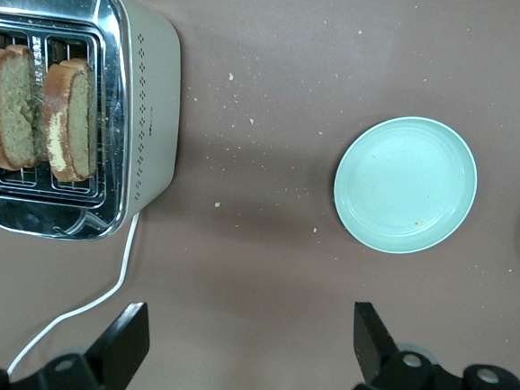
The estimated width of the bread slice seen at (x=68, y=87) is 43 mm.
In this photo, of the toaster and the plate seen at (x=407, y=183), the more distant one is the plate.
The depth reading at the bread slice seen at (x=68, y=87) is 268 mm.
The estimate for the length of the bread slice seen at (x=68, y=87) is 99 mm.
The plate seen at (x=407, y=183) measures 199 mm across.
